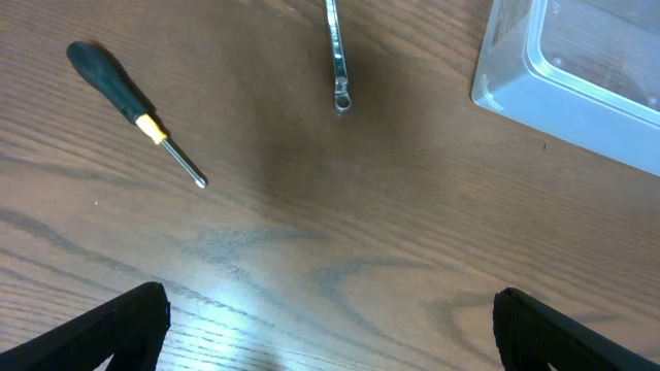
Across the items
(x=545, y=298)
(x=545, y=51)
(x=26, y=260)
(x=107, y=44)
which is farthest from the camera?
(x=545, y=51)

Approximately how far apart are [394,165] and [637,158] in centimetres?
24.2

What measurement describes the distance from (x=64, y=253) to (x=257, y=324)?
159 millimetres

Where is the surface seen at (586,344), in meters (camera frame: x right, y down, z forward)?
(0.048, 0.030, 0.063)

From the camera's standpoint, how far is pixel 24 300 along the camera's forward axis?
0.249m

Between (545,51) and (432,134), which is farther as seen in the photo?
(545,51)

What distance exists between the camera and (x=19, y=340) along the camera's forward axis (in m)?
0.246

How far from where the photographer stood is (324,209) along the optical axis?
0.293m

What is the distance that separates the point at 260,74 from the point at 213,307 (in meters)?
0.201

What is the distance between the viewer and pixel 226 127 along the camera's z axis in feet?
0.938

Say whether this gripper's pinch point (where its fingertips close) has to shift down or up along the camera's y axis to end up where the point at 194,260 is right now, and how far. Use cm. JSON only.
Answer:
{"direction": "down", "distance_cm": 2.7}

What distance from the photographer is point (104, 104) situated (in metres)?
0.271

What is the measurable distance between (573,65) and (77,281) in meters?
0.501

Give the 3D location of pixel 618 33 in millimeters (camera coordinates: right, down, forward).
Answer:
(311, -165, 361)

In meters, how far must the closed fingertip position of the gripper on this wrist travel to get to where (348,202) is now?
0.203

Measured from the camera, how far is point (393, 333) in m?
0.292

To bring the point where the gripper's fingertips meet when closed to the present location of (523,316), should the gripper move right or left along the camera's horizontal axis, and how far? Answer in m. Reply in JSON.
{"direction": "right", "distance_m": 0.048}

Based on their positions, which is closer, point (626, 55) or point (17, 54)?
point (17, 54)

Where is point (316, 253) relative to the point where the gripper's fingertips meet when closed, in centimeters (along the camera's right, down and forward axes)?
(-1.3, 2.4, 19.2)

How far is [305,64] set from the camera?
303 millimetres

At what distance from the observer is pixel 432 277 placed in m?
0.303

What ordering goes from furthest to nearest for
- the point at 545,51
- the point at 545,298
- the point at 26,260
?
the point at 545,51
the point at 545,298
the point at 26,260

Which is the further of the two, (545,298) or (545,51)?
(545,51)

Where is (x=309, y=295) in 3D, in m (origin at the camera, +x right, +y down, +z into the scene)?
(-0.019, 0.093, 0.283)

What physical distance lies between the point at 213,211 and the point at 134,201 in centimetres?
6.3

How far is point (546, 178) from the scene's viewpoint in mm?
332

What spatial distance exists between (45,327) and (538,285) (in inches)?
16.54
